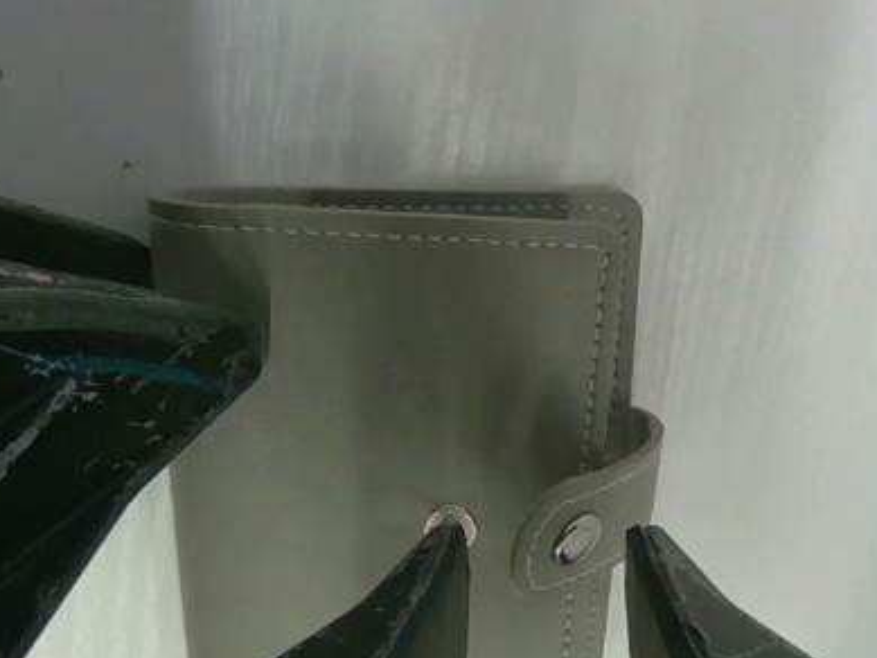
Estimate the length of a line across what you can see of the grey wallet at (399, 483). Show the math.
Real size ≈ 7.9 cm
Edge pixels: (174, 483), (654, 483)
Size in pixels = 654 − 174 = 480 px
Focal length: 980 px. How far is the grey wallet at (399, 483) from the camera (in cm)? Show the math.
Distance = focal length × real size ÷ size in pixels = 980 × 7.9 ÷ 480 = 16.1 cm
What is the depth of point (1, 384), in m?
0.104
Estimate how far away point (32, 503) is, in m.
0.116
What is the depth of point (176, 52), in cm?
14.5
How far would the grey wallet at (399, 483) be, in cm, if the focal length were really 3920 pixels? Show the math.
Distance = focal length × real size ÷ size in pixels = 3920 × 7.9 ÷ 480 = 64.5 cm
